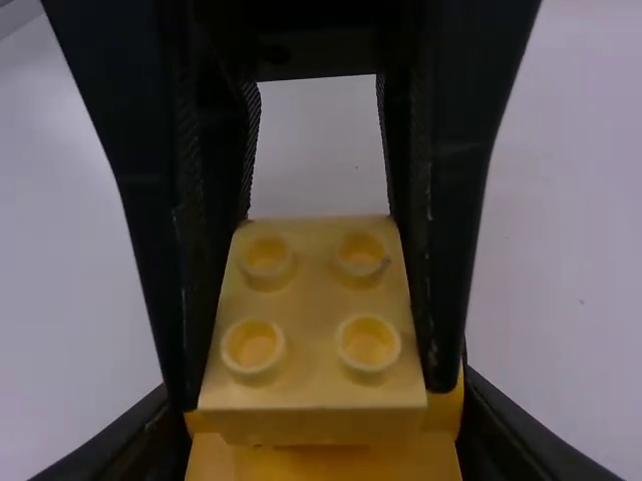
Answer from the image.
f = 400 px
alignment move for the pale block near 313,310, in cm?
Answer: 0.2cm left, then 3.1cm up
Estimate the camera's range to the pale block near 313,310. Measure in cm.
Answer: 7.1cm
